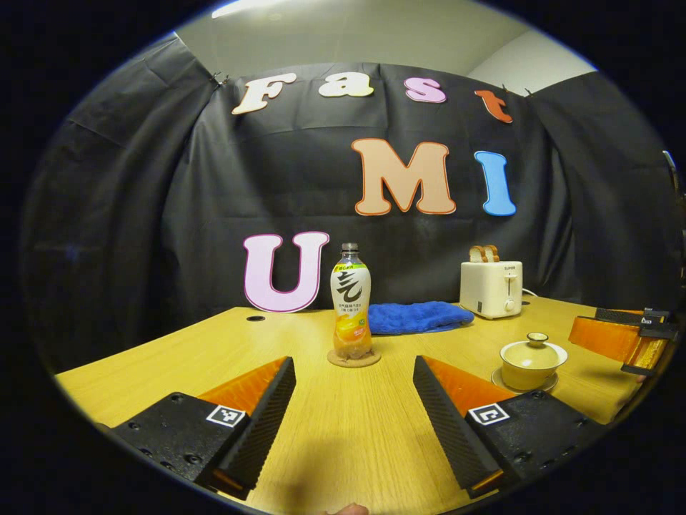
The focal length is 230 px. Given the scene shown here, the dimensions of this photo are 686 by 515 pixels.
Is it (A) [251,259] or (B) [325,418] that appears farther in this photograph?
(A) [251,259]

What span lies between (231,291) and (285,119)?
29.48 inches

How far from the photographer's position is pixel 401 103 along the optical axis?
26.78 inches

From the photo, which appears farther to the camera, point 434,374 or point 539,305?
point 539,305

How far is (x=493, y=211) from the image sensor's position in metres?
0.699

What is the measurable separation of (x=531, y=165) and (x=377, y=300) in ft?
3.103

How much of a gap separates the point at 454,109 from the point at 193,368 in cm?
120.8

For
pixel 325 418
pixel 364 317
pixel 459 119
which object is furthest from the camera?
pixel 459 119

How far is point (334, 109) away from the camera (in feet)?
2.266

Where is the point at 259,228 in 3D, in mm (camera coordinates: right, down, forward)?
(-280, -111, 727)

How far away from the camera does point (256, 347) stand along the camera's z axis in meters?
0.388

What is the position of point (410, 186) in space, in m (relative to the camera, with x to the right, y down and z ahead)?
(0.219, -0.266, 0.693)

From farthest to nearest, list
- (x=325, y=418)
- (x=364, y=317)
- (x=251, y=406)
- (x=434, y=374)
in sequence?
(x=364, y=317), (x=325, y=418), (x=434, y=374), (x=251, y=406)

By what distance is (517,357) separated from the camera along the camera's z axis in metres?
0.190

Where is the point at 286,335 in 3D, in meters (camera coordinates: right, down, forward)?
(-0.127, 0.194, 0.466)

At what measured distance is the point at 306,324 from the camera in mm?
553

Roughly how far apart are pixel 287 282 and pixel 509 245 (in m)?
0.825

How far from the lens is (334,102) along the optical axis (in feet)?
2.261

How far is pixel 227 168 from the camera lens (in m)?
0.722

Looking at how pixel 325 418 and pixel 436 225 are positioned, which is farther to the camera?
pixel 436 225

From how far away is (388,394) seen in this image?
226 millimetres

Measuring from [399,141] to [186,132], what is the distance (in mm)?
929

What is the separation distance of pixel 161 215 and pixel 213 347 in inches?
29.66
